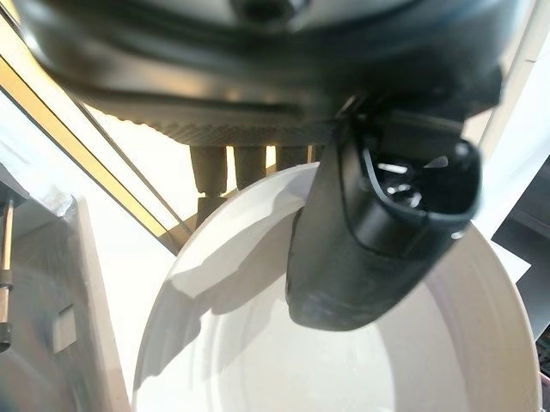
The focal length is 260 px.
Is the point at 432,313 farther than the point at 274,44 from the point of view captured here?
Yes

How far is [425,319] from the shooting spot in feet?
0.459

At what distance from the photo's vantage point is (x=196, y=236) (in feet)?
0.292

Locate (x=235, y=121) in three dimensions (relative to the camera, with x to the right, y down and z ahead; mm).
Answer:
(-13, -24, 67)

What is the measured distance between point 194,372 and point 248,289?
1.47 inches

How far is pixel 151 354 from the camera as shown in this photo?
88mm

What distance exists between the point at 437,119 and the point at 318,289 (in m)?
0.052

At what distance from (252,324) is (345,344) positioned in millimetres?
49

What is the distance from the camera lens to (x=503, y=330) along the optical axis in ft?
0.429

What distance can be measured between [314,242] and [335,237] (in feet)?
0.043

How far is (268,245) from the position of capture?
112 mm

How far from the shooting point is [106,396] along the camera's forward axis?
0.222 meters

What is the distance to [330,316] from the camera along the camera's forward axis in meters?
0.085

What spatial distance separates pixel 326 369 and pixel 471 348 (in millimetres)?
78

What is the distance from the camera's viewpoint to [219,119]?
0.066 m

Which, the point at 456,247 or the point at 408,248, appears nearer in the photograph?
the point at 408,248

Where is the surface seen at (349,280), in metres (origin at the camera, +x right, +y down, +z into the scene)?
(0.015, 0.016, 0.065)

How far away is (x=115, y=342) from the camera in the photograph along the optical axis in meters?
0.261

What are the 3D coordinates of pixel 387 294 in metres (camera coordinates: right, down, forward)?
(0.026, 0.020, 0.067)

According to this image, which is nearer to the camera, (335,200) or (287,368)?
(335,200)

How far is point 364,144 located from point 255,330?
98 mm
